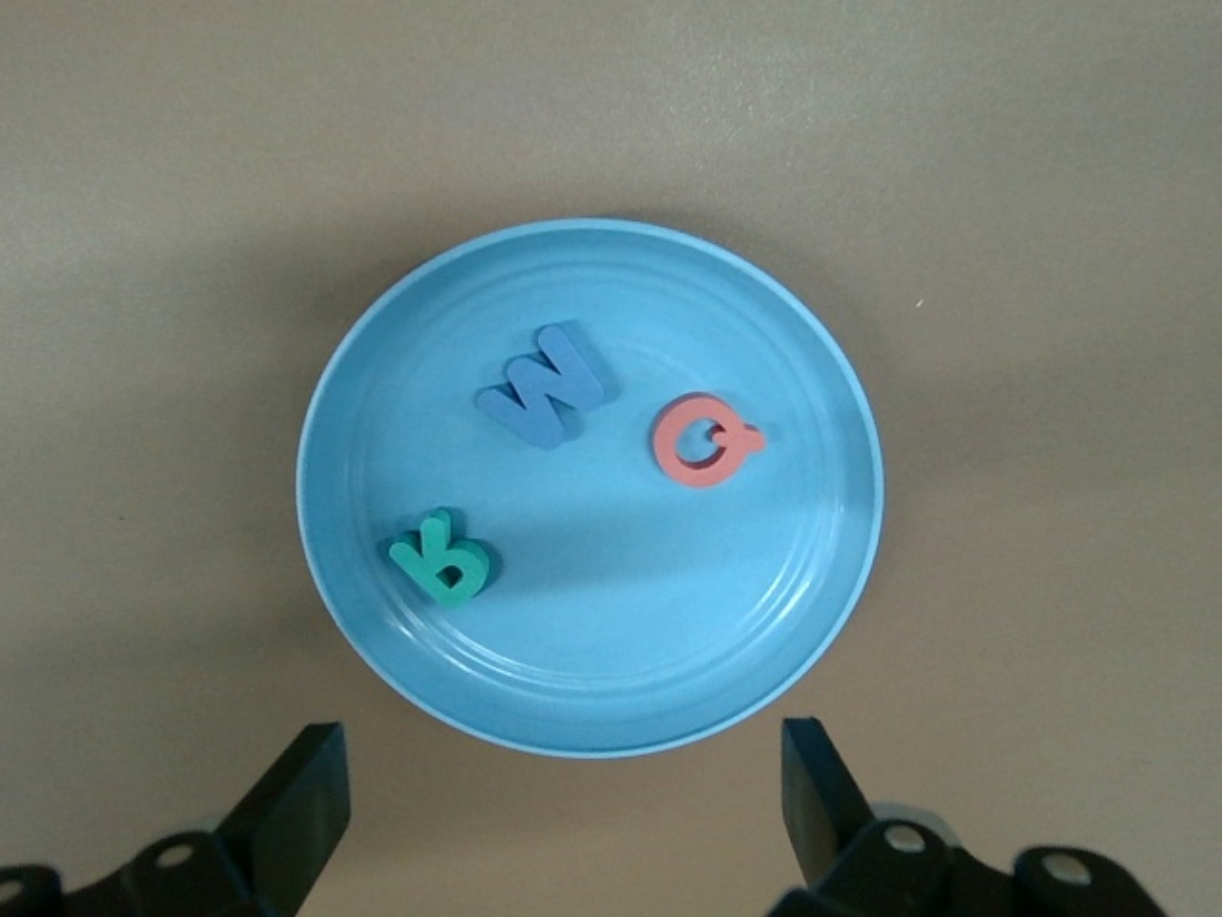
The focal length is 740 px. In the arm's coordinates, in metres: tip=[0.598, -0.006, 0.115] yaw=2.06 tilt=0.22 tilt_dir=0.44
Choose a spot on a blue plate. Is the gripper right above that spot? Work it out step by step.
Blue plate: pixel (652, 606)
Going straight down, the gripper lands at: (585, 520)
Offset right in the image ≈ 0.024 m
Offset up in the image ≈ -0.036 m
Image right, in the arm's axes = (cos(yaw), sin(yaw)) = (cos(2.06), sin(2.06)) = (-0.470, 0.883)
Image up, in the arm's axes = (-sin(yaw), cos(yaw)) = (-0.883, -0.470)
Move = offset right × image right + offset up × image up = 0.024 × (-0.470, 0.883) + (-0.036) × (-0.883, -0.470) = (0.021, 0.038) m
Goal = tip + move = (0.598, -0.006) + (0.021, 0.038) = (0.619, 0.032) m
Distance to move = √(0.021² + 0.038²) = 0.043 m
Lined up (within 0.02 m)? 0.043 ≥ 0.02, so no
